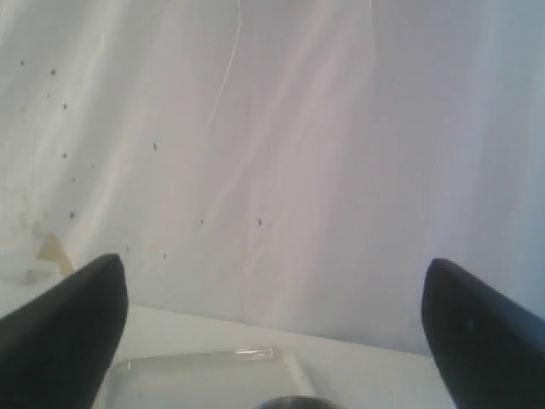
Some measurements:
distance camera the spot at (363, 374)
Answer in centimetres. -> 56.4 cm from the camera.
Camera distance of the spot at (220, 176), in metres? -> Roughly 0.666 m from the viewpoint.
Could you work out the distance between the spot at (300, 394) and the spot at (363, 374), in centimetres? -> I'd say 10.0 cm.
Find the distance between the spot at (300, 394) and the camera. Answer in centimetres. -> 51.5 cm or so.
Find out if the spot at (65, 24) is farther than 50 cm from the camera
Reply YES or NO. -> YES
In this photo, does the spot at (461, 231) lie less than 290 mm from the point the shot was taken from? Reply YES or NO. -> NO
